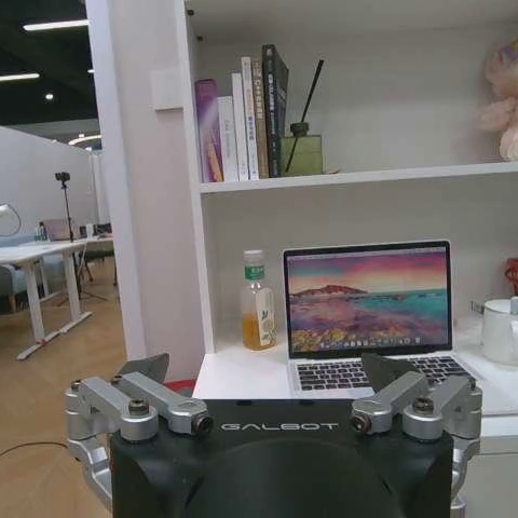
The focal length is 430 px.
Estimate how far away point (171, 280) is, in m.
1.110
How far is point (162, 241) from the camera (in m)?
1.093
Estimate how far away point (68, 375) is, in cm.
271.6
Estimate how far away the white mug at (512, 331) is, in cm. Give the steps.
Real size ~ 11.5 cm
Edges: (512, 298), (512, 366)
Apparent size = 366 - 298 = 68 px
Distance from the camera = focal length * real size / apparent size = 430 * 11.5 / 68 = 72.7 cm
